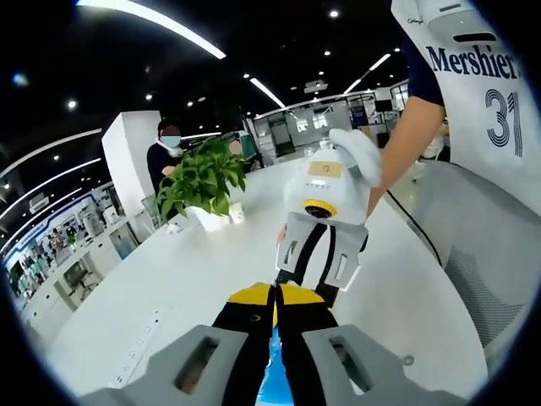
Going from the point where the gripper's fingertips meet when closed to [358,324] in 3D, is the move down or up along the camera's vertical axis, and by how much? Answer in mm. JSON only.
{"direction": "down", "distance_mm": 117}

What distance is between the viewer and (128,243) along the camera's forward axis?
2560 millimetres

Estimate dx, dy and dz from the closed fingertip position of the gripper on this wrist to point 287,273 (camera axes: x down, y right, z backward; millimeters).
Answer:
(14, 11, -59)

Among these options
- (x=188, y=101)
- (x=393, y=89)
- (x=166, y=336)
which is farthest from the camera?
(x=393, y=89)

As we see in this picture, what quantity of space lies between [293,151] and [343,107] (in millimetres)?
2197

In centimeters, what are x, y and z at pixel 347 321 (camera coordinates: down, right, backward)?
(17.6, 11.0, -20.6)

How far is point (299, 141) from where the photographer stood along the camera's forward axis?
5123 millimetres

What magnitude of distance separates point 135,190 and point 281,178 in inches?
105.41

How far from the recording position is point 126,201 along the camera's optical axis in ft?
8.058

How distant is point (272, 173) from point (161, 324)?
124.9cm

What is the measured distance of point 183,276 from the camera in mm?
436

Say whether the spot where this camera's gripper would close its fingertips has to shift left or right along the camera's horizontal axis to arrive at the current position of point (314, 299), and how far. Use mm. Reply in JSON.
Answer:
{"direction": "right", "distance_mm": 19}

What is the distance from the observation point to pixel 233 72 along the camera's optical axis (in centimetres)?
283.9

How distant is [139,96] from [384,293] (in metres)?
3.844

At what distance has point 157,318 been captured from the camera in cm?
28.6

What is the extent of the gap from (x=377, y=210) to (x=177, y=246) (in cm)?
73.7

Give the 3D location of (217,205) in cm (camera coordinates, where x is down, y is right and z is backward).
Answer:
(0.4, -19.2, -59.5)

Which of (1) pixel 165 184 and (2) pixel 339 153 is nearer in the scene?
(2) pixel 339 153

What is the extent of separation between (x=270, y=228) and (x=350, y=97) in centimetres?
581.9

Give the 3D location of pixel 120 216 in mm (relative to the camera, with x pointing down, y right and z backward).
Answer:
(230, -2861, -2414)

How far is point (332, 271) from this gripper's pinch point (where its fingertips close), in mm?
68

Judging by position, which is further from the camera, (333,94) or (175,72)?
(333,94)

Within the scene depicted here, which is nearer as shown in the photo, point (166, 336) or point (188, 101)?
point (166, 336)

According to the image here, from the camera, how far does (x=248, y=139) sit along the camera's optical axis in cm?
177.4

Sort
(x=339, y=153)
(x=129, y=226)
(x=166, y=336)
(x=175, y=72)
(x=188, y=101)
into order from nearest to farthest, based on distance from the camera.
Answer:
(x=339, y=153)
(x=166, y=336)
(x=175, y=72)
(x=129, y=226)
(x=188, y=101)

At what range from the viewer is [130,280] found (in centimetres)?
46.1

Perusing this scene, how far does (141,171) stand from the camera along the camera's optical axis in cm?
237.4
